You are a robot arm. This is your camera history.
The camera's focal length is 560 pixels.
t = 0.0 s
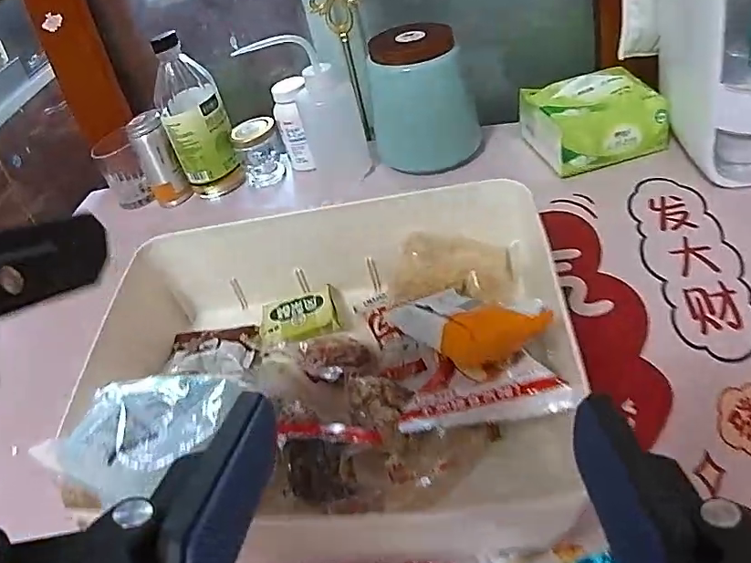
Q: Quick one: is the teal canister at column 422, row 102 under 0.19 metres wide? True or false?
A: true
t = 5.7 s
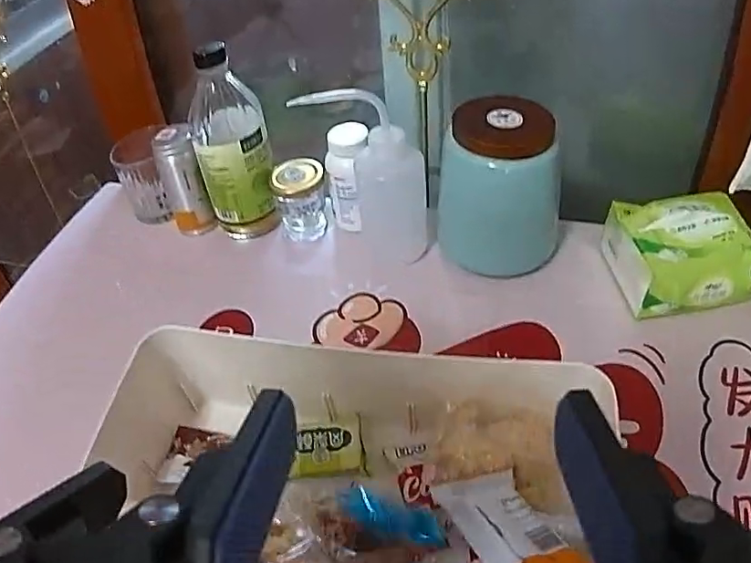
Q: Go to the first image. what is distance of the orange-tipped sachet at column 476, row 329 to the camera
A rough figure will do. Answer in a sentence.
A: From the look of it, the orange-tipped sachet at column 476, row 329 is 0.29 metres from the camera.
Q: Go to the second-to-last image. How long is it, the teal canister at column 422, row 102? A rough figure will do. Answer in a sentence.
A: The longest side of the teal canister at column 422, row 102 is approximately 0.16 metres.
